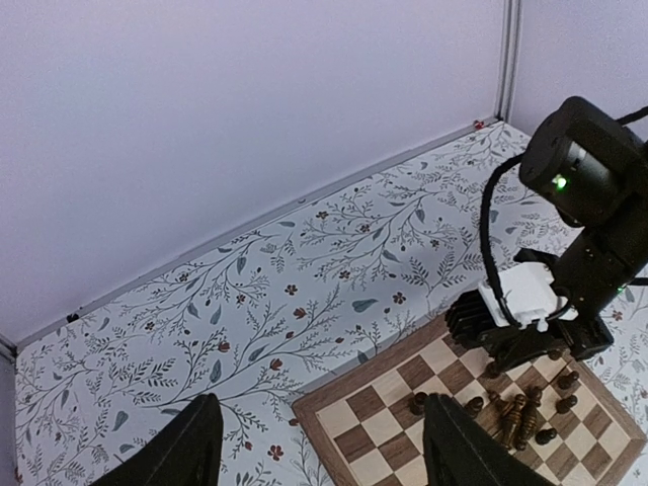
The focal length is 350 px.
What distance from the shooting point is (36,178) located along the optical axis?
1.163 feet

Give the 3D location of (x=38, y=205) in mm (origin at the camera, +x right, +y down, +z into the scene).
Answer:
(-399, -47, 374)

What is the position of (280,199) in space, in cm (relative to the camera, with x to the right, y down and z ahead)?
(-7.0, -6.6, 59.4)

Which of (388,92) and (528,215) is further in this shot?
(388,92)

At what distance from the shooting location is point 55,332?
0.450 m

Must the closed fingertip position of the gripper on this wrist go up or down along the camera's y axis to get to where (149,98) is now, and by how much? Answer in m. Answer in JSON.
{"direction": "up", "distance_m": 0.232}

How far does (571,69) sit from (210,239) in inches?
30.55

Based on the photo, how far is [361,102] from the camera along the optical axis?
1.814ft

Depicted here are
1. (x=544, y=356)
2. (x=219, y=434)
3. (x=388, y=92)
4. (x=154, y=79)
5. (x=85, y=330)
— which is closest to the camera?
(x=219, y=434)

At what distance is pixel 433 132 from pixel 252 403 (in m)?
0.610

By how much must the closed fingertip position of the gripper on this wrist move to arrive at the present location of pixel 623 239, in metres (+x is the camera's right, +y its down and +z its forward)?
(0.202, -0.051, 0.077)

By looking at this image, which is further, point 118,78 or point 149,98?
point 149,98

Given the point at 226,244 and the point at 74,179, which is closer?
the point at 74,179

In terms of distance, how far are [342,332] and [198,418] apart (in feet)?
1.107

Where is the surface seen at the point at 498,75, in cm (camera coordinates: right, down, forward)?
(41.1, -37.7, 66.8)

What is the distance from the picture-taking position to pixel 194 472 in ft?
0.244

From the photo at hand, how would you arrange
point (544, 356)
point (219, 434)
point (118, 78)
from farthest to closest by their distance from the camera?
point (118, 78), point (544, 356), point (219, 434)

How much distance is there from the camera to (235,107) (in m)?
0.455

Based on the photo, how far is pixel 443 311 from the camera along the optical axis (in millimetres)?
401

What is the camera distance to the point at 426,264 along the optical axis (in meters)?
0.453

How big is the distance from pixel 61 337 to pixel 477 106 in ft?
3.105

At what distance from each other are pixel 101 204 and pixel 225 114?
222 millimetres

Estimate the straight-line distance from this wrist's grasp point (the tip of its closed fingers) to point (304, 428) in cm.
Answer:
25.2

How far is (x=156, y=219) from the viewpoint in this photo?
0.493m

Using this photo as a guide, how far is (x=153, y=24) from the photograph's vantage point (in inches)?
12.98

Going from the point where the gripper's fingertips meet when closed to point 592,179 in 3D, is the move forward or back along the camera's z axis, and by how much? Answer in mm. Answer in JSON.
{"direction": "forward", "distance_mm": 67}

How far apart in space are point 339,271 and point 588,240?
1.050ft
